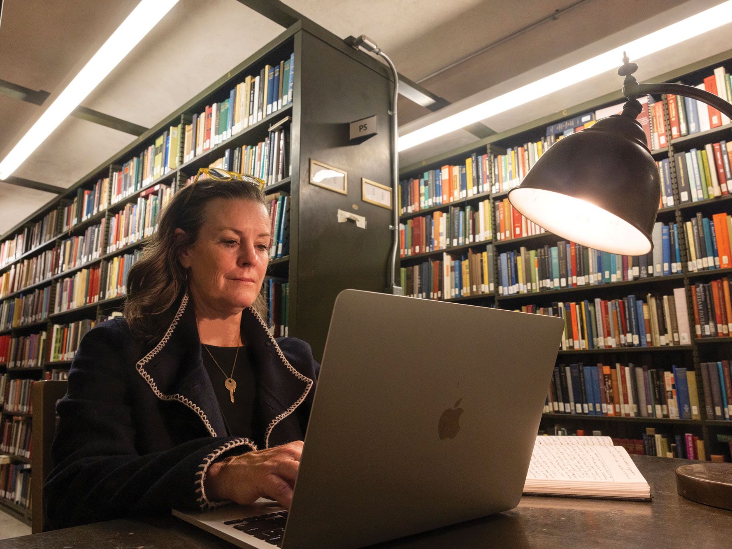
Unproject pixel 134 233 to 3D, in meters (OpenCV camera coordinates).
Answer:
(-1.55, -0.27, 3.42)

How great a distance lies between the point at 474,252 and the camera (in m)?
3.74

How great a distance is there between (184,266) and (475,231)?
2.61 m

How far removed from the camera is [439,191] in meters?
3.86

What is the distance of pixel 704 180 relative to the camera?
2.73 metres

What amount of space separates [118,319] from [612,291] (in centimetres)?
289

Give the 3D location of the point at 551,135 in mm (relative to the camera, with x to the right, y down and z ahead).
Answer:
(1194, -899, 3329)

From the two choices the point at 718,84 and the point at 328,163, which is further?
the point at 718,84

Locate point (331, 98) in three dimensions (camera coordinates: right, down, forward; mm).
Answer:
(-160, -816, 2373)

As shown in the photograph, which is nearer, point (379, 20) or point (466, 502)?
point (466, 502)

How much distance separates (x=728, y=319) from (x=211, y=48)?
321 cm

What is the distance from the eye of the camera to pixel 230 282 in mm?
1231

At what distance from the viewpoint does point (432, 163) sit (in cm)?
399

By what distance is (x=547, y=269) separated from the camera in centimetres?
324

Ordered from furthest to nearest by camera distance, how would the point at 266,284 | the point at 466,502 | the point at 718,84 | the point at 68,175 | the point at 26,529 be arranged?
the point at 68,175 > the point at 26,529 > the point at 718,84 > the point at 266,284 > the point at 466,502

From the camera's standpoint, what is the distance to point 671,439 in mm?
2772

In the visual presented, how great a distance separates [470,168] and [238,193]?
8.69 feet

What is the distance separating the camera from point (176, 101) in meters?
3.69

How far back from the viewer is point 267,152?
97.2 inches

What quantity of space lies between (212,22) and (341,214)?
1.48 meters

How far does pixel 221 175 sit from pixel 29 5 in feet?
7.20

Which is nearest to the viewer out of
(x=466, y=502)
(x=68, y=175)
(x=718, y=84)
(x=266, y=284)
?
(x=466, y=502)

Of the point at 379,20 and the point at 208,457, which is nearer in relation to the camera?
the point at 208,457
